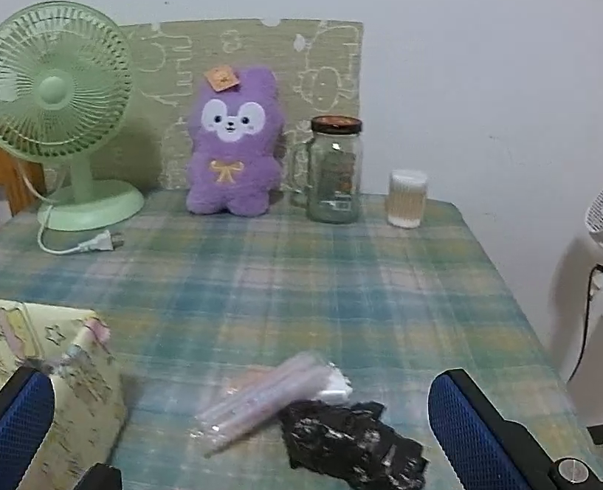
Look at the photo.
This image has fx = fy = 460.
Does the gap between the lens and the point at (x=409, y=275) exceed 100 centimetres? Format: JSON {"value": false}
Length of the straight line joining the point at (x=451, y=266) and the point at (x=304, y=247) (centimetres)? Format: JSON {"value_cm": 18.6}
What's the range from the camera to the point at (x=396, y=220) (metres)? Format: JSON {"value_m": 0.643}
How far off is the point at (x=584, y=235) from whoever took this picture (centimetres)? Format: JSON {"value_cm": 77.5}
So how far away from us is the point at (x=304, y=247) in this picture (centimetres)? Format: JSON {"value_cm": 57.4}
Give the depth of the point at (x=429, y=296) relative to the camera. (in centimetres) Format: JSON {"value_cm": 48.2}
